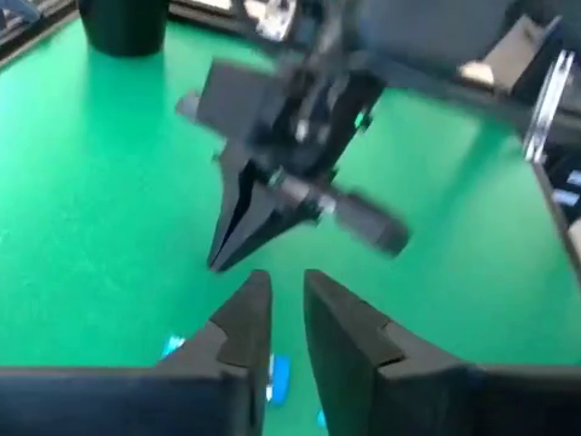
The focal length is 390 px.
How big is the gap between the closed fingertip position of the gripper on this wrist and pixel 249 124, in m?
0.116

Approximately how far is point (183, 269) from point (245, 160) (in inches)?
5.23

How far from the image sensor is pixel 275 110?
19.2 centimetres

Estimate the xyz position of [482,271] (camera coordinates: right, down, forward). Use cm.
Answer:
(19.6, 5.5, 41.9)

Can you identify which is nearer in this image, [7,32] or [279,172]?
[279,172]

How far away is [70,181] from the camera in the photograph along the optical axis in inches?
14.55

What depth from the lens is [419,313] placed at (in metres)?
0.364

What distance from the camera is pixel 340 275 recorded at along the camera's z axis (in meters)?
0.372

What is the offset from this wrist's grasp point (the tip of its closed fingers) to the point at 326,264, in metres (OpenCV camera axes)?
(0.033, 0.024, 0.267)

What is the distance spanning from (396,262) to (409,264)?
0.54 inches

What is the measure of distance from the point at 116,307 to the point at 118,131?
0.226 meters

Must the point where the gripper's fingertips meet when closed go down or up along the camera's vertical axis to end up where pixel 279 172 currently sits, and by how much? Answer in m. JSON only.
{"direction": "up", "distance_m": 0.048}

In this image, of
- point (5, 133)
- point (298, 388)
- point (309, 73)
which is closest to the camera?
point (309, 73)

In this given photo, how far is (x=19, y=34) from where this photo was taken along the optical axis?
496mm

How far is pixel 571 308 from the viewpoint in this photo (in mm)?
413

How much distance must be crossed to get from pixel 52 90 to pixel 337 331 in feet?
1.696

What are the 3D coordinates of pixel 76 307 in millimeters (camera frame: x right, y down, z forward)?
(-167, 69, 290)

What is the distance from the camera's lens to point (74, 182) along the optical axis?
37.1 centimetres

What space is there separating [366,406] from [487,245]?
1.424 ft

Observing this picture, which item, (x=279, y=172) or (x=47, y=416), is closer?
(x=47, y=416)

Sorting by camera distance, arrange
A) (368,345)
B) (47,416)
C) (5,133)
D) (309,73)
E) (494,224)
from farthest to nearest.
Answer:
(494,224), (5,133), (309,73), (368,345), (47,416)

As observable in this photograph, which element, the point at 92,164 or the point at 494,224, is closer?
the point at 92,164

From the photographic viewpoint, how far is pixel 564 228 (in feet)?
1.646

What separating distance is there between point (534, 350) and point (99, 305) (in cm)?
37.7

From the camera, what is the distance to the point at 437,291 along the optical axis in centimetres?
38.7

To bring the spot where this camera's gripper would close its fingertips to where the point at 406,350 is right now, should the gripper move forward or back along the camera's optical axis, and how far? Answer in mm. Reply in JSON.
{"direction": "back", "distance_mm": 46}

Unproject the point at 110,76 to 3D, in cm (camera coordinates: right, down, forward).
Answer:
(-23.9, -18.7, 50.1)
